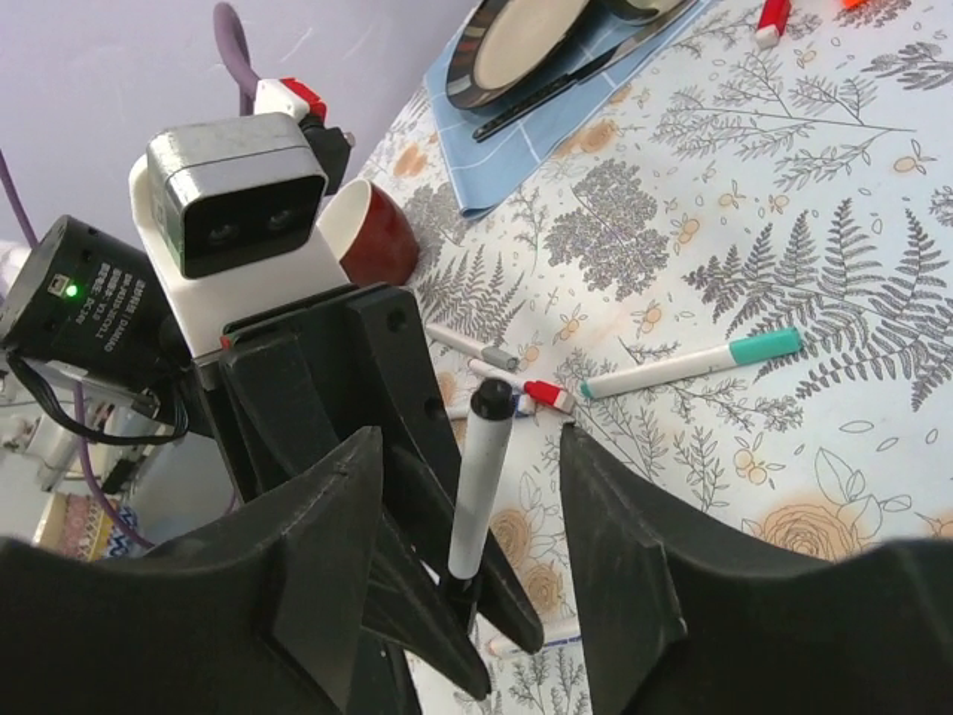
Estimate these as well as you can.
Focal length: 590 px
How far forward must the end effector still travel before its fingertips draw even with the white pen seen at (746, 350)? I need it in centimetres. 10.9cm
If the gripper were to line up with the white pen seen at (746, 350), would it shift left or right? right
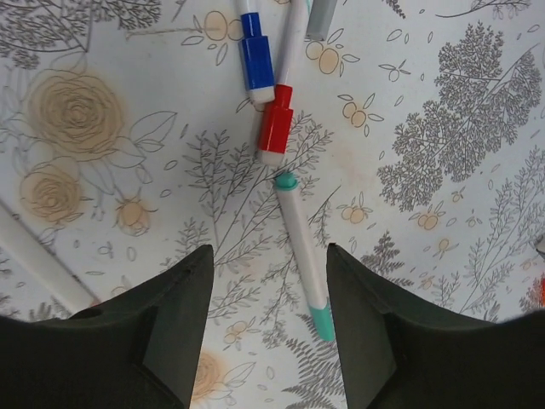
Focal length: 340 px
How far forward must the end effector still travel before its fingertips draw even with the red cap seen at (275, 128)? I need it in centimetres. 5.9cm
If the gripper were to line up with the white pen seen at (295, 221), would it shift left or right? right
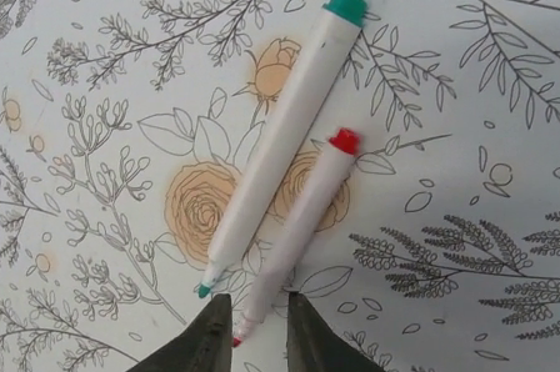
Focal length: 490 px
How far forward must the end effector still travel before its fingertips draw even with the green cap seen at (345, 5)? I need it in centimetres. 5.4cm
If the gripper were to line up with the green cap seen at (345, 5), would it shift left or right? right
